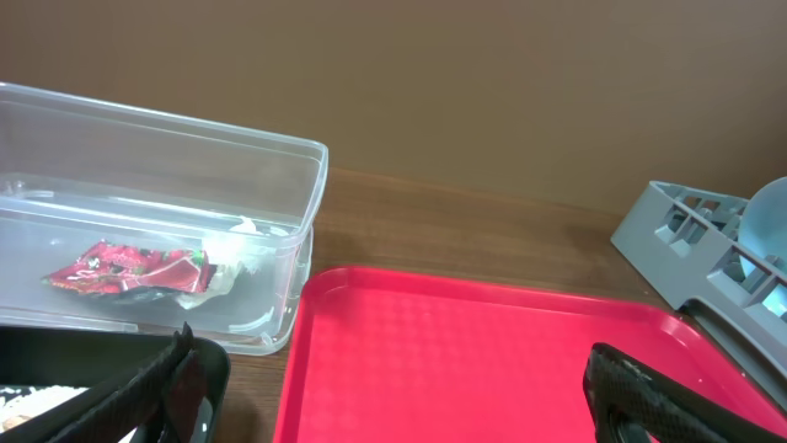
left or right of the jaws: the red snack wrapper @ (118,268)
Left.
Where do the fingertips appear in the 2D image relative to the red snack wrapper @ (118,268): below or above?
Below.
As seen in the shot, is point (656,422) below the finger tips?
Yes.
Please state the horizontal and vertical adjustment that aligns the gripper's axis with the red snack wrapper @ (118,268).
19.1 centimetres to the left, then 7.7 centimetres down.
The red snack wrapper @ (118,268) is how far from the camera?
27.4 centimetres.
